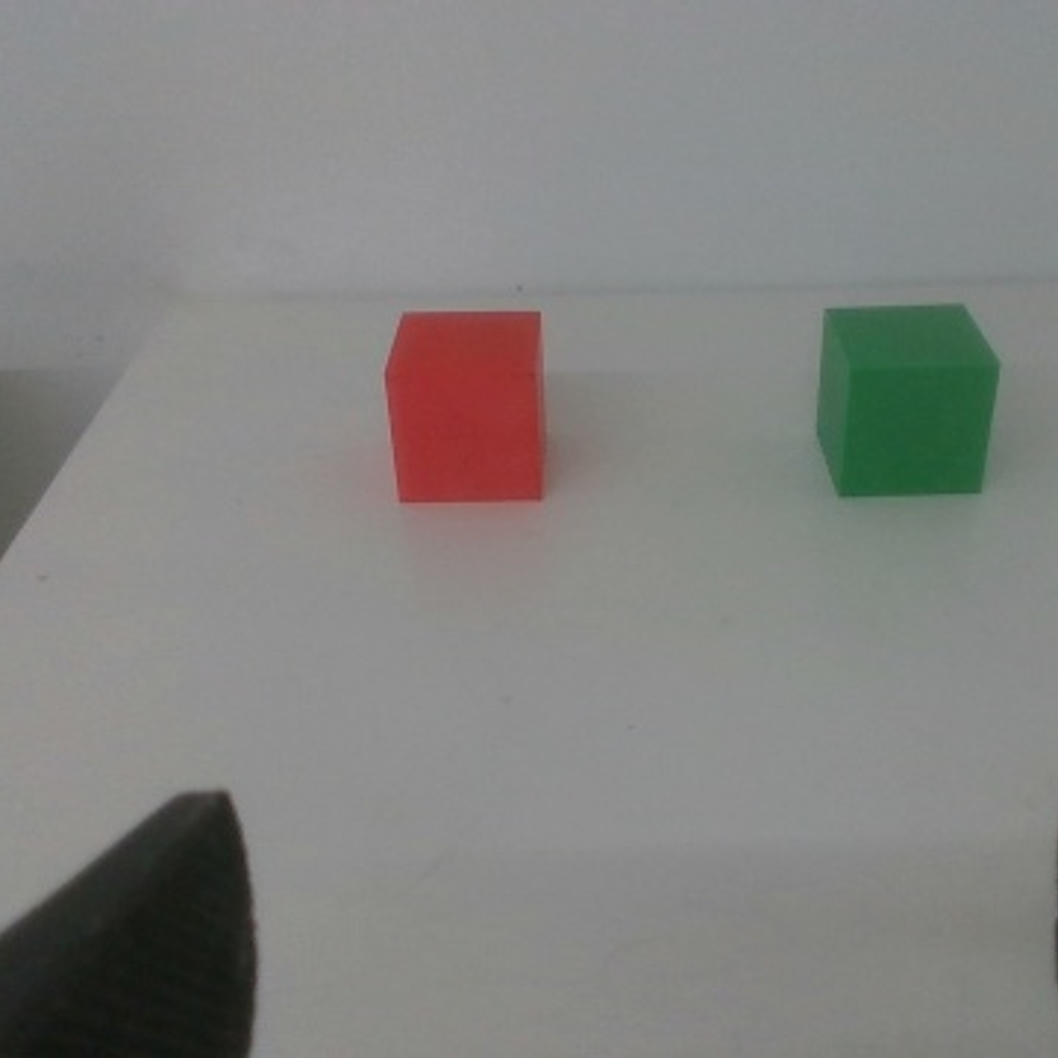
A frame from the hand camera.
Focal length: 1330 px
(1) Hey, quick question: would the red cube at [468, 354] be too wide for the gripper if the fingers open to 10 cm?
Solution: no
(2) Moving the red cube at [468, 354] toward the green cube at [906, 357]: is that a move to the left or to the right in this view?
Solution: right
